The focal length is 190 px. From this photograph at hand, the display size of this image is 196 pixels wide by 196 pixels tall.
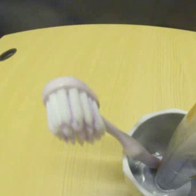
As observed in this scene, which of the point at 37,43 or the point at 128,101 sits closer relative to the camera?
the point at 128,101

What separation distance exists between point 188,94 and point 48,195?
294 millimetres

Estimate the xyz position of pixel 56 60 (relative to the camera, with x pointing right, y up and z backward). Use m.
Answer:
(-0.105, 0.102, -0.433)

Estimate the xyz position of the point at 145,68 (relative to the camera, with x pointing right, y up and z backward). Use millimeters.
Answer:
(92, 69, -363)

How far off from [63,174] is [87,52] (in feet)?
1.02

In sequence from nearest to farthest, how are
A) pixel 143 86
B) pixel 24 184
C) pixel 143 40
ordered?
pixel 24 184, pixel 143 86, pixel 143 40

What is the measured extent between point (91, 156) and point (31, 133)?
0.387 feet

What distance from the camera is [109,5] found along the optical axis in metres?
0.50

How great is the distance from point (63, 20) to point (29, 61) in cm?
23.0

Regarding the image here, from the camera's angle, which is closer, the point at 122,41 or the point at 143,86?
the point at 143,86

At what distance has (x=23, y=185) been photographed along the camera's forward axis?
234 mm

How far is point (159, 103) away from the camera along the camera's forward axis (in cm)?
29.3

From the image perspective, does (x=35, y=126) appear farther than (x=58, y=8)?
No

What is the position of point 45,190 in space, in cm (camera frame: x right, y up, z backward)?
(-8.6, -13.3, -22.4)

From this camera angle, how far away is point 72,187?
0.22 m

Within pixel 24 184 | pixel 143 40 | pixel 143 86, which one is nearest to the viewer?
pixel 24 184

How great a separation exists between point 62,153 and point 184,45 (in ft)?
1.28

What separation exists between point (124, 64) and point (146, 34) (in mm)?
167

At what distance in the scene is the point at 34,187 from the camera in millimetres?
229

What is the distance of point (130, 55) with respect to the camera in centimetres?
40.5

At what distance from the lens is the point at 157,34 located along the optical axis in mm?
466

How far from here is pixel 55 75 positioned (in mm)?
388

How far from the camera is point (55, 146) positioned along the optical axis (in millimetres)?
270
